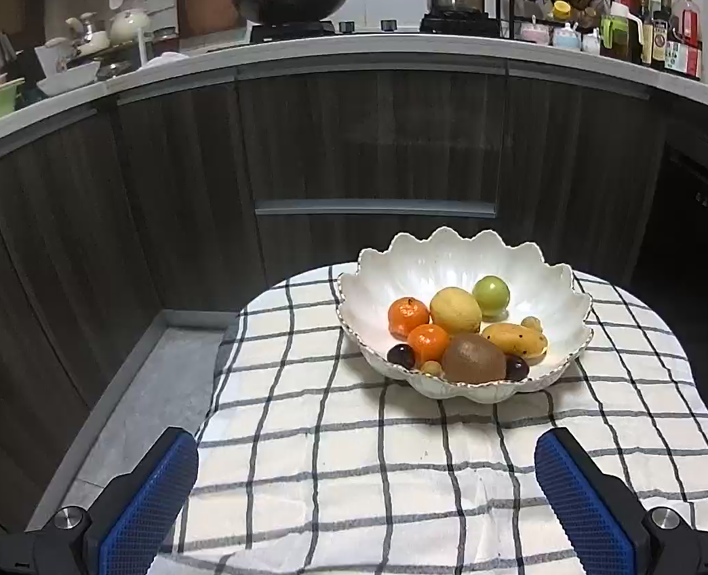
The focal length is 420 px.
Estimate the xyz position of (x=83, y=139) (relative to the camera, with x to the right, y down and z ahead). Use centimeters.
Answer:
(-67.1, -37.6, 83.1)

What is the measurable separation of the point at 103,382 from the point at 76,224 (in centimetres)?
42.8

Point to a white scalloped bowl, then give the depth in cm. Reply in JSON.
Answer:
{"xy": [565, 300], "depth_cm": 45.6}

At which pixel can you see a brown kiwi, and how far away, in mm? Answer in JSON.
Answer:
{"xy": [473, 359], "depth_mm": 382}

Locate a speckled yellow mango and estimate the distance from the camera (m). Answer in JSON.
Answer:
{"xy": [517, 339], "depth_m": 0.406}

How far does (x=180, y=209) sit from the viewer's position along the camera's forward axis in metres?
1.058

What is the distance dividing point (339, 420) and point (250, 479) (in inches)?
4.10

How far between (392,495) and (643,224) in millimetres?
954

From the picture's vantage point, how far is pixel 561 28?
911mm

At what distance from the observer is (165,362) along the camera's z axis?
1186mm

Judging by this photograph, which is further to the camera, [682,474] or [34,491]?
[34,491]

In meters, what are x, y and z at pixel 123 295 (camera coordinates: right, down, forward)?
(-0.658, 0.016, 1.066)

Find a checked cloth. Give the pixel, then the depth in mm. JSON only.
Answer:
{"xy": [371, 463], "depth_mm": 348}

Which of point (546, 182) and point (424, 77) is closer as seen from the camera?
point (424, 77)

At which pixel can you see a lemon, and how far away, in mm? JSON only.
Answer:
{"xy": [456, 310], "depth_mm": 442}

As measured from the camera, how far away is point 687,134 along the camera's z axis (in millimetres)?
638

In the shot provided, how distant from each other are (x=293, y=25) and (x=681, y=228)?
1087mm

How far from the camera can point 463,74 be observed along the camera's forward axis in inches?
31.12

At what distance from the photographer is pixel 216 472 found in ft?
1.118

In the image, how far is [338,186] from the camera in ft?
3.221

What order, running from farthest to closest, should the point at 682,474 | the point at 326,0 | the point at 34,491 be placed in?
1. the point at 326,0
2. the point at 34,491
3. the point at 682,474

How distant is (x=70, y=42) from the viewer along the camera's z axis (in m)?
1.094
